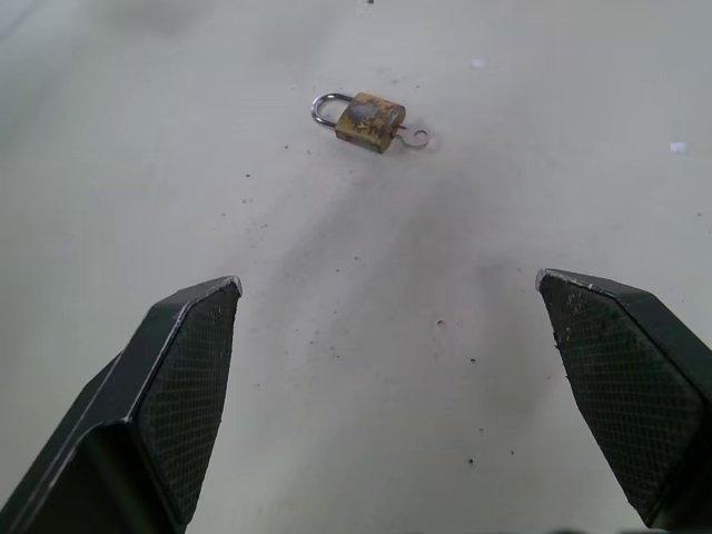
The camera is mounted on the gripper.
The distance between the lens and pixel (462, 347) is 14.0 centimeters.
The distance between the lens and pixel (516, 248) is 15.2 centimeters.
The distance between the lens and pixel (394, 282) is 15.7 centimeters.
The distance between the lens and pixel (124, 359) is 6.4 centimeters.
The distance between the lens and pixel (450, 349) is 14.1 centimeters.
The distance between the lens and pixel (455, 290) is 15.0 centimeters.
